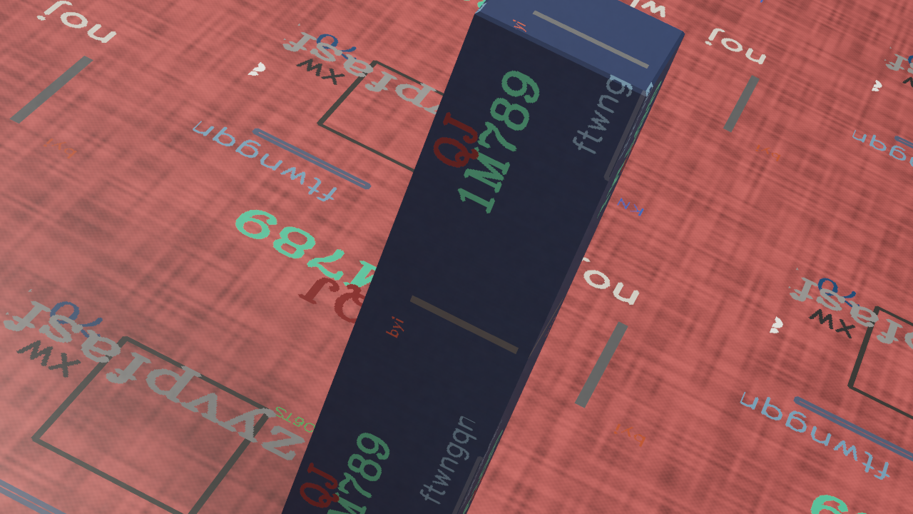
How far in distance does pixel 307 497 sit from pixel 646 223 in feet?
0.879

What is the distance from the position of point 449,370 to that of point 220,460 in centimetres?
11.7

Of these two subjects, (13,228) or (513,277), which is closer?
(513,277)

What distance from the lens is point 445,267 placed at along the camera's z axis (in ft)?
1.768

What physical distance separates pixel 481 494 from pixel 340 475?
3.78 inches

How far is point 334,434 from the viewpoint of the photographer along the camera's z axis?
22.68 inches

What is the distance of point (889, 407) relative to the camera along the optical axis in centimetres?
77.7

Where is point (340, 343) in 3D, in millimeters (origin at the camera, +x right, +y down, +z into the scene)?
(-38, 28, 704)

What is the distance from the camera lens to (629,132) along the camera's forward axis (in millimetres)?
504

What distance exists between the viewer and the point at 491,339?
0.545 meters

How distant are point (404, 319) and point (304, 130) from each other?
0.255 metres

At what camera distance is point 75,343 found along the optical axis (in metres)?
0.663

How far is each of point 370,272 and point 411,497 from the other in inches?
6.82

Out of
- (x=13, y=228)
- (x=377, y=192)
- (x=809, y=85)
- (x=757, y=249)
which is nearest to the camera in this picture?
(x=13, y=228)

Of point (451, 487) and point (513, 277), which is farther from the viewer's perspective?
point (451, 487)

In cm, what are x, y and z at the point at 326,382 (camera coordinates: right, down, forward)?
(-4.1, 4.0, 68.7)

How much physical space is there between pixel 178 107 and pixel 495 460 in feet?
0.619

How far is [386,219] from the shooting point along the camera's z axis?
767 millimetres

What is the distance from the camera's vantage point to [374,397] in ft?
1.856

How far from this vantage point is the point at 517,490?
2.217ft

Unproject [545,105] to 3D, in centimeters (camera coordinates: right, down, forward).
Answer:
(2.1, -3.5, 50.8)

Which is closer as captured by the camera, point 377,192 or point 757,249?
point 377,192

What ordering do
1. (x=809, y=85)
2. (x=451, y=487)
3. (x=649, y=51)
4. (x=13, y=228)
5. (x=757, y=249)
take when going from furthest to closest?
(x=809, y=85), (x=757, y=249), (x=13, y=228), (x=451, y=487), (x=649, y=51)
